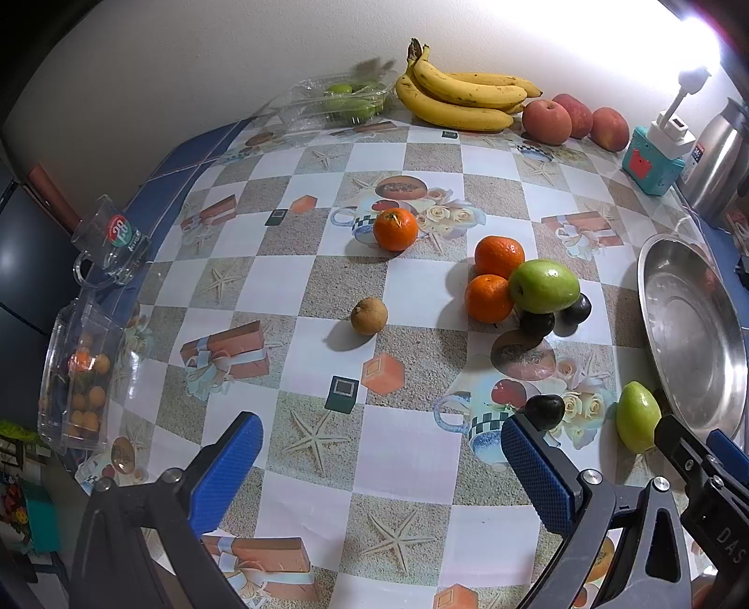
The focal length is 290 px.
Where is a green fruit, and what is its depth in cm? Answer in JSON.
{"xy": [544, 285], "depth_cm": 15.3}
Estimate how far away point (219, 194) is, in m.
0.313
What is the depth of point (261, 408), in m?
0.198
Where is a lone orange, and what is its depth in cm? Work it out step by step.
Position in the image: (394, 228)
Endpoints: (376, 240), (415, 218)
Span in the image = √((415 − 376)² + (240 − 218)²) = 45 px
Actual span ≈ 3.6 cm
Depth = focal length × actual span / span in the image = 290 × 3.6 / 45 = 23.2 cm
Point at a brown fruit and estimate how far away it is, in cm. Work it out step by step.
Position in the image: (369, 316)
Endpoints: (351, 325), (387, 307)
Span in the image = √((387 − 351)² + (325 − 307)²) = 40 px
Actual span ≈ 2.7 cm
Depth = focal length × actual span / span in the image = 290 × 2.7 / 40 = 19.6 cm
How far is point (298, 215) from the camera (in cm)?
27.4
